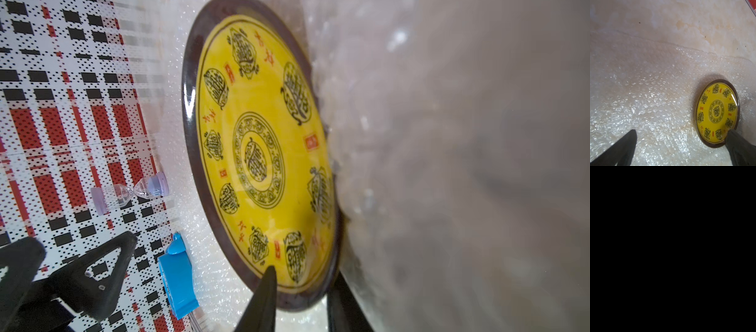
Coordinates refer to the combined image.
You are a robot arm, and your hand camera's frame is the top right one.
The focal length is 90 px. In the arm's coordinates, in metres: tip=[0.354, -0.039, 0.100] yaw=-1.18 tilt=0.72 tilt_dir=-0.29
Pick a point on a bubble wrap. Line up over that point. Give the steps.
Bubble wrap: at (633, 100)
Where the gripper would land: (658, 114)
Offset right in the picture ≈ -0.041 m
Offset up in the picture ≈ 0.026 m
Picture right, in the arm's axes = (cos(yaw), sin(yaw)) = (cos(-1.18), sin(-1.18)) = (0.381, -0.925)
Picture up, in the arm's axes = (-sin(yaw), cos(yaw)) = (0.925, 0.381)
Move = offset right × picture right + offset up × picture up = -0.041 × (0.381, -0.925) + 0.026 × (0.925, 0.381) = (0.008, 0.048) m
Goal = tip + move = (0.354, -0.039) + (0.008, 0.048) = (0.362, 0.009) m
Length of the move = √(0.008² + 0.048²) = 0.049 m
Already lined up (within 0.02 m)? 0.049 ≥ 0.02, so no
